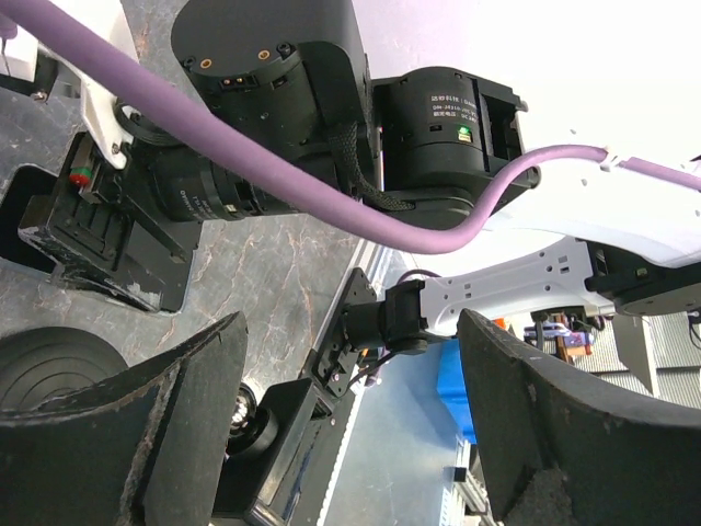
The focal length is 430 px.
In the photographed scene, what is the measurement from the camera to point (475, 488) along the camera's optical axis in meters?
0.88

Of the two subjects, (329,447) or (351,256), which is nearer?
(329,447)

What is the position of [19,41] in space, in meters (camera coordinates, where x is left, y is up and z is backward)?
(0.125, 0.083, -0.157)

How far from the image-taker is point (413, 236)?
0.12 m

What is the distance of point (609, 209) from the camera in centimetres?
24.9

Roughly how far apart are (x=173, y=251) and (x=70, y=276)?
66 mm

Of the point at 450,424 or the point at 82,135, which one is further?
the point at 450,424

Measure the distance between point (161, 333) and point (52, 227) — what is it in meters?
0.20

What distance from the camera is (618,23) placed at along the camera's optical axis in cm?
55.3

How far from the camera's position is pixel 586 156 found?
0.24 m

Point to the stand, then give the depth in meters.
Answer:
(257,429), 0.202 meters

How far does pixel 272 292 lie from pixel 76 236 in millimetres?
304

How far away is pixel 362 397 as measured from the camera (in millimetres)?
620

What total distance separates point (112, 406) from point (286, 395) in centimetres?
15.6

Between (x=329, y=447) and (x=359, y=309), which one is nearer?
(x=329, y=447)

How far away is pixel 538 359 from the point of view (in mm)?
97

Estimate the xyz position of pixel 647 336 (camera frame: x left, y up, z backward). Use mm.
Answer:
(-666, -165, -972)

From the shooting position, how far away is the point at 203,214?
24.0 centimetres
